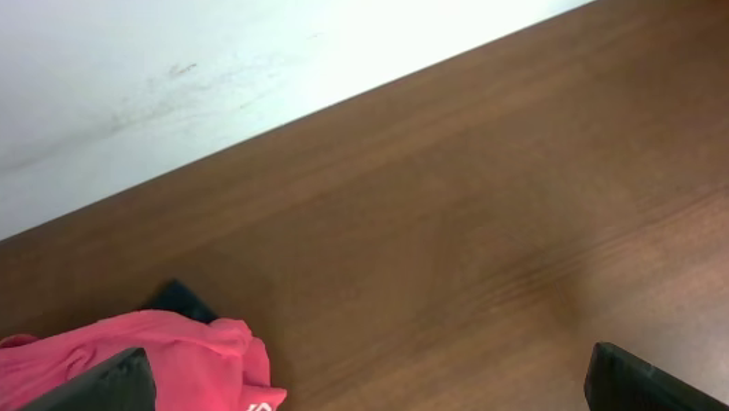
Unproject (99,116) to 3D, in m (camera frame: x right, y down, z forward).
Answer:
(-0.348, -0.117, 0.591)

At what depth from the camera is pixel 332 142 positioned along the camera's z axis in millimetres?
720

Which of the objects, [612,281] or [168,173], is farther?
[168,173]

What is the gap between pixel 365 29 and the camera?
659mm

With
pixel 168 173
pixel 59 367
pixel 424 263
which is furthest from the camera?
pixel 168 173

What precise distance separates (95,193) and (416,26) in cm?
56.0

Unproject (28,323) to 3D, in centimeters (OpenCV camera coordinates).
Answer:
(-46.7, 16.4, 62.0)

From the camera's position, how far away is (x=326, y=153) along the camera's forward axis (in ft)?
2.33

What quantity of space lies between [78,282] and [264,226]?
0.905 ft

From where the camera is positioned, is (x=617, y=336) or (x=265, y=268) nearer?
(x=617, y=336)

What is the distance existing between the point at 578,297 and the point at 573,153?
22.7 centimetres

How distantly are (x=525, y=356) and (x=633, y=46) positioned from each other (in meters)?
0.58

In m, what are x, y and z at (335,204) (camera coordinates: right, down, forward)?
(-0.042, -0.002, 0.665)

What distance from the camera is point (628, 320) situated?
21.47 inches

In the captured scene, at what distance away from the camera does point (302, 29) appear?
614 mm

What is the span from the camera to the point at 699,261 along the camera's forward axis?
1.875ft

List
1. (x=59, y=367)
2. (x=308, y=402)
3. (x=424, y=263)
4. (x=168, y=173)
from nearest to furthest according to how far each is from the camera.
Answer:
(x=59, y=367)
(x=308, y=402)
(x=424, y=263)
(x=168, y=173)

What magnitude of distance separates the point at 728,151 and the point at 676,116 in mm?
89

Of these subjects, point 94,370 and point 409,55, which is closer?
point 94,370

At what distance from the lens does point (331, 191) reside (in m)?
0.68

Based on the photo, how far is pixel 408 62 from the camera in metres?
0.75

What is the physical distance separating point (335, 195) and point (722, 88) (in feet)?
2.11

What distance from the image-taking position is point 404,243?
0.62m
